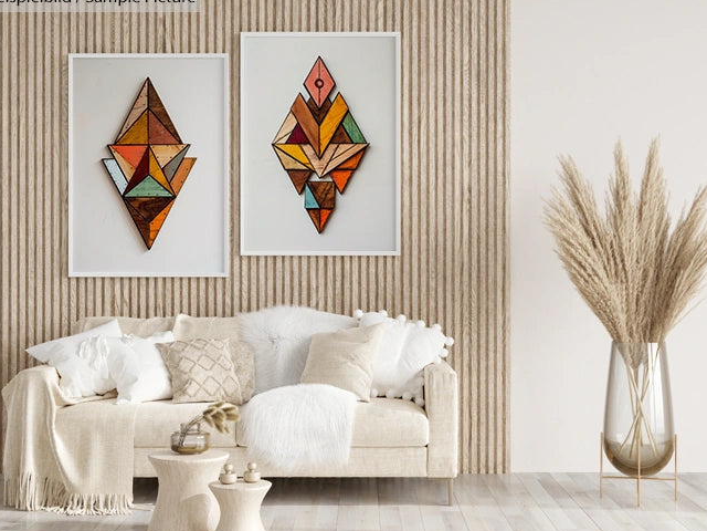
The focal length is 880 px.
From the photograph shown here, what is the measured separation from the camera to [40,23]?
4.92m

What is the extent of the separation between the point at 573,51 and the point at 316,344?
2182 mm

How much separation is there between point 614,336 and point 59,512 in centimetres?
275

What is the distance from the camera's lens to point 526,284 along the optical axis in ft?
16.1

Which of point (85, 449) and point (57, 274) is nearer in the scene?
point (85, 449)

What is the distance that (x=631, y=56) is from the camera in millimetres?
4937

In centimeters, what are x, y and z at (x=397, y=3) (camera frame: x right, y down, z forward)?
(24, -145, 492)

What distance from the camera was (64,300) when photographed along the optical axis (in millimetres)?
4925

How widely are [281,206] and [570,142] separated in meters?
1.65

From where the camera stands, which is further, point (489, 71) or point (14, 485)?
point (489, 71)

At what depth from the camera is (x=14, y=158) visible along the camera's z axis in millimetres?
4937

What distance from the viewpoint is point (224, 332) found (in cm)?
468

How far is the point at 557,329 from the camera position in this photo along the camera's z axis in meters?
4.91

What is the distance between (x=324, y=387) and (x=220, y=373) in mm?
548

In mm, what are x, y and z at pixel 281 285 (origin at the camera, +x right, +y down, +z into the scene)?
(-403, 114, 4933)

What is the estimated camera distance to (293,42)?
492 cm

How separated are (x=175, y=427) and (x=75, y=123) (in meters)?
1.91

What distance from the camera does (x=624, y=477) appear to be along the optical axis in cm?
434

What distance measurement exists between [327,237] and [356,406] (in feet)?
3.76

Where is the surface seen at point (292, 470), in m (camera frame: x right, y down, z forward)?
(-0.28, 0.94, 4.04)

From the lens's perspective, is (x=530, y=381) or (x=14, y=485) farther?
(x=530, y=381)
